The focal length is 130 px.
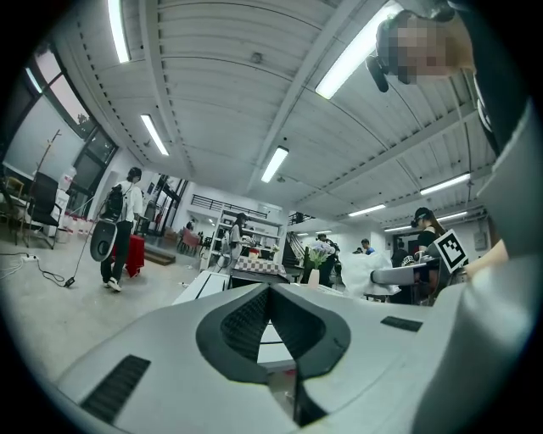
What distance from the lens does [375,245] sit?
4406 mm

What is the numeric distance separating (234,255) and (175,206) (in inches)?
203.84

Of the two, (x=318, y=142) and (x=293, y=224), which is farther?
(x=293, y=224)

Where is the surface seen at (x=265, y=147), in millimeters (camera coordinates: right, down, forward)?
(-134, -1276, 2208)

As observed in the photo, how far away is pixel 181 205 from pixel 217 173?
2.93m

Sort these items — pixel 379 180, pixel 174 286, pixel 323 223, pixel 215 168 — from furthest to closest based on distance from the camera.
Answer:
pixel 323 223
pixel 215 168
pixel 379 180
pixel 174 286

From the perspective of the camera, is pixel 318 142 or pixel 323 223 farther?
pixel 323 223

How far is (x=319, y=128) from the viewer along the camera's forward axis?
5.849 ft

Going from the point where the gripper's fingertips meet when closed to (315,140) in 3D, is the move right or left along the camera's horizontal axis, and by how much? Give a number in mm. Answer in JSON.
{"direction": "right", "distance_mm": 761}

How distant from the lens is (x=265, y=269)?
219.6cm

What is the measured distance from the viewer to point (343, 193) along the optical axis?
11.576ft

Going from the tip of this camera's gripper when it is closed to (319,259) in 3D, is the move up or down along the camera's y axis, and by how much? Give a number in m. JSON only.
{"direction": "down", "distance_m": 0.198}

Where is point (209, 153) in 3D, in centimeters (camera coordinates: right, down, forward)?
(-152.9, -156.6, 278.2)

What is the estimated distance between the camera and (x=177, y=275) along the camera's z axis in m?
2.35

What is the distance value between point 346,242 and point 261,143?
187.42 inches

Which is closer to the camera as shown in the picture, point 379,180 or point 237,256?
point 237,256

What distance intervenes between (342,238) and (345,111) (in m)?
4.66

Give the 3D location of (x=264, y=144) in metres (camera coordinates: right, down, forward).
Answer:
(-0.146, -1.303, 2.133)

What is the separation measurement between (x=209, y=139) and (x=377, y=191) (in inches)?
174.70

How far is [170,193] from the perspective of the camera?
4.74 meters

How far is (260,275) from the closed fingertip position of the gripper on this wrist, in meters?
0.49

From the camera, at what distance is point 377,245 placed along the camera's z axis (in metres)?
4.43

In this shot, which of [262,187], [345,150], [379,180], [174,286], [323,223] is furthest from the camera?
[323,223]

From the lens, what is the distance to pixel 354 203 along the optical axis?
3.90 metres

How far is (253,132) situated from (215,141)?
94.7 cm

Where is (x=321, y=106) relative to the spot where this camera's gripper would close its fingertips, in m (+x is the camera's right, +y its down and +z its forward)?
(0.680, -1.616, 1.307)

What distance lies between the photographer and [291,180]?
3509 millimetres
